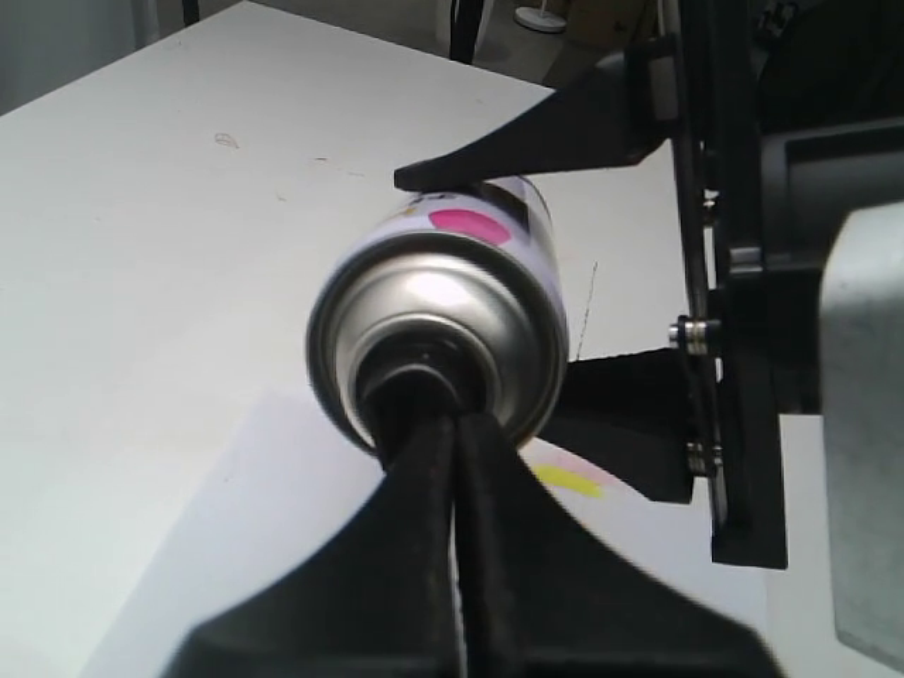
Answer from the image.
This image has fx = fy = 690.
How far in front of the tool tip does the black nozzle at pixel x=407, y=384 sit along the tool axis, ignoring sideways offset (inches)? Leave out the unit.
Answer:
0.7
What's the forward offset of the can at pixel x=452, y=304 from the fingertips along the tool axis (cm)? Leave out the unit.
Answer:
3.8
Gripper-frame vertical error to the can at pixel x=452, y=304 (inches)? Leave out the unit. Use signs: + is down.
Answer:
-0.8
